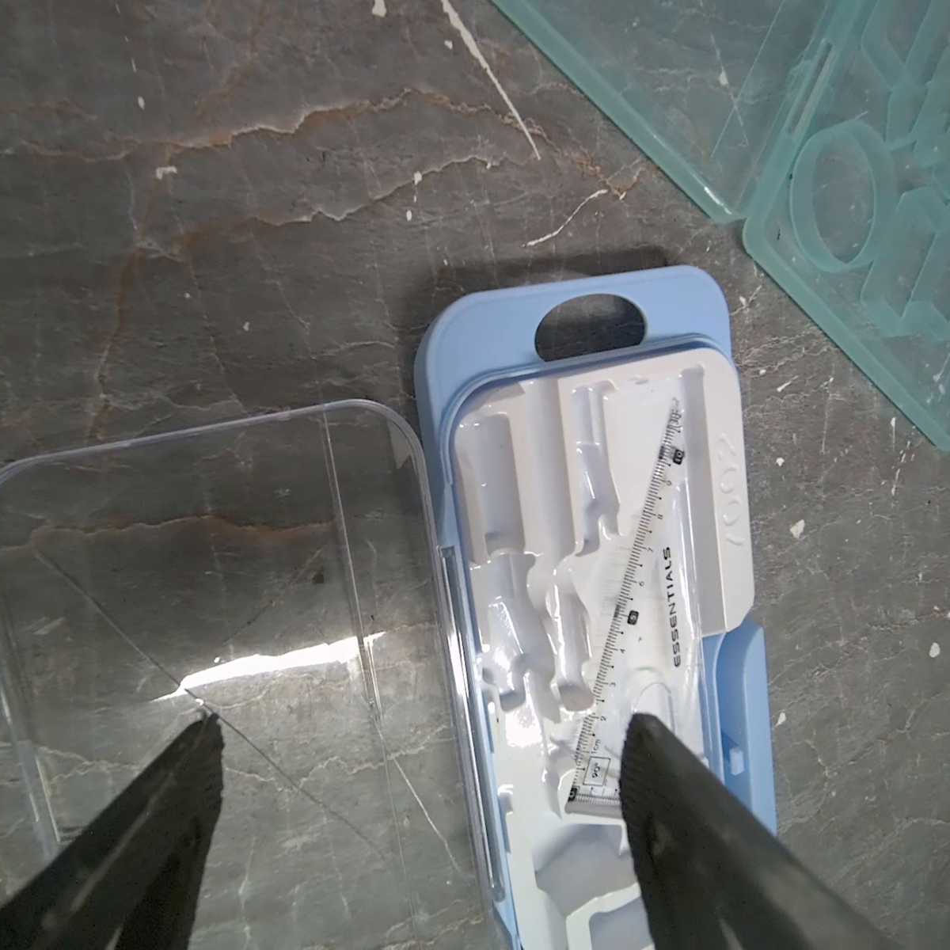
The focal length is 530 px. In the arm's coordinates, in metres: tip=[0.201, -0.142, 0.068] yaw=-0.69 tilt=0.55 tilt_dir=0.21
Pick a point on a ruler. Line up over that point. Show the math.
Ruler: pixel (595, 760)
Where the gripper would land: (350, 641)
Offset right in the picture ~ 0.073 m
Offset up in the picture ~ -0.040 m
Picture right, in the arm's axes = (cos(yaw), sin(yaw)) = (cos(-0.69), sin(-0.69)) = (0.771, -0.637)
Picture up, in the arm's axes = (-sin(yaw), cos(yaw)) = (0.637, 0.771)
Move = offset right * picture right + offset up * picture up = 0.073 * (0.771, -0.637) + (-0.040) * (0.637, 0.771) = (0.031, -0.077) m
Target = tip + move = (0.201, -0.142) + (0.031, -0.077) = (0.232, -0.219) m
Length of the move = sqrt(0.031**2 + (-0.077)**2) = 0.083 m
Lined up before moving (within 0.02 m)? 0.083 >= 0.02, so no
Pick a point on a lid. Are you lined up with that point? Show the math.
Lid: pixel (199, 568)
Where the gripper would land: (350, 641)
Offset right in the picture ~ -0.038 m
Offset up in the picture ~ 0.023 m
Picture right, in the arm's axes = (cos(yaw), sin(yaw)) = (cos(-0.69), sin(-0.69)) = (0.771, -0.637)
Picture up, in the arm's axes = (-sin(yaw), cos(yaw)) = (0.637, 0.771)
Move = offset right * picture right + offset up * picture up = -0.038 * (0.771, -0.637) + 0.023 * (0.637, 0.771) = (-0.015, 0.042) m
Target = tip + move = (0.201, -0.142) + (-0.015, 0.042) = (0.186, -0.100) m
Length of the move = sqrt((-0.015)**2 + 0.042**2) = 0.045 m
Lined up (within 0.02 m)? 0.045 >= 0.02, so no
